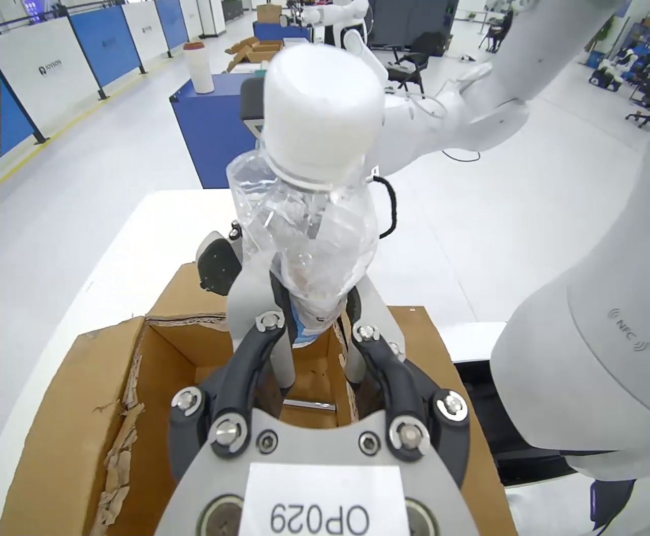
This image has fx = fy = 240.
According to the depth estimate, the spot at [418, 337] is 28.1 centimetres from the camera.
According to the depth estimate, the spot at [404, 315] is 30.0 centimetres from the camera.
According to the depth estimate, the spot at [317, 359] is 40.4 centimetres from the camera.
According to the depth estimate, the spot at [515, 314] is 32.1 centimetres from the camera.
